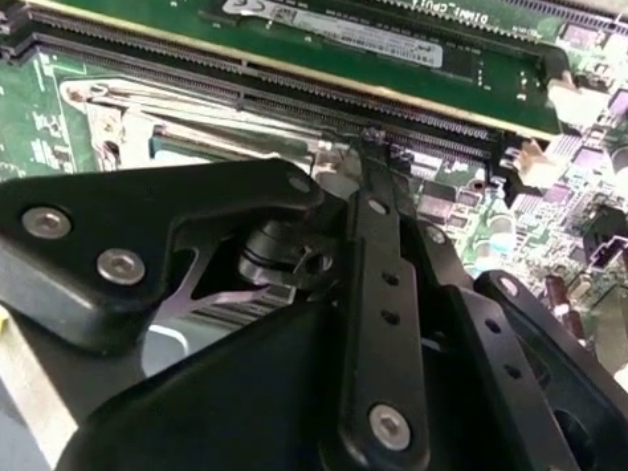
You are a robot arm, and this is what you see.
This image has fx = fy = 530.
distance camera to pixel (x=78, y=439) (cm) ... 5.7
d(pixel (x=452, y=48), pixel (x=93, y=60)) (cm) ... 9.8
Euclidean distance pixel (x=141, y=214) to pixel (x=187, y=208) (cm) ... 0.8
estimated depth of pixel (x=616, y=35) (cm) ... 11.2
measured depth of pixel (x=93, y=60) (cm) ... 14.5
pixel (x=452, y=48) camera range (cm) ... 11.3
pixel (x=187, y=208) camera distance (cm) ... 8.9
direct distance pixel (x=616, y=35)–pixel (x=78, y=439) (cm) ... 12.7
